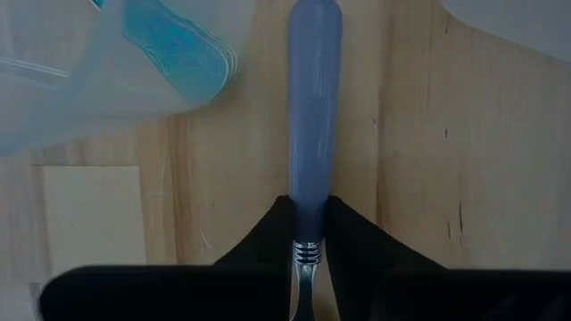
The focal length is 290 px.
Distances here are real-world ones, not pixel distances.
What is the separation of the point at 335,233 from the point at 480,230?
0.168 ft

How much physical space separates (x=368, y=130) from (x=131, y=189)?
0.082 metres

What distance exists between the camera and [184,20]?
0.286ft

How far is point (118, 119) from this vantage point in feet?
0.305

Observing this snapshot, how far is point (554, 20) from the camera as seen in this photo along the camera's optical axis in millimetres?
84

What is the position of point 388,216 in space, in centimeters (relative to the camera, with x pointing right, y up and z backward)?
(3.3, -1.7, -9.5)

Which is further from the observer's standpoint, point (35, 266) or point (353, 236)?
point (35, 266)

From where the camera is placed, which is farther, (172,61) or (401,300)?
(172,61)

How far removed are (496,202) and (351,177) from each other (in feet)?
0.160

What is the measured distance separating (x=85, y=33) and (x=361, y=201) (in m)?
0.104

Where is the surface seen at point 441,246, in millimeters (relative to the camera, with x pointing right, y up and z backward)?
(52, -28, -97)

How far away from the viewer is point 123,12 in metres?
0.090

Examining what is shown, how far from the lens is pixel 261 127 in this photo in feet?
0.299

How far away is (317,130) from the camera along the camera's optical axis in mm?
86

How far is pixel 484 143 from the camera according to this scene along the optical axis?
9.1 cm

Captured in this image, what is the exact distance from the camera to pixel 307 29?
0.081 meters

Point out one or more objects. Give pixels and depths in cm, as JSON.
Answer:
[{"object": "pale blue-handled spoon", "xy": [312, 107], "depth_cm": 8.5}]
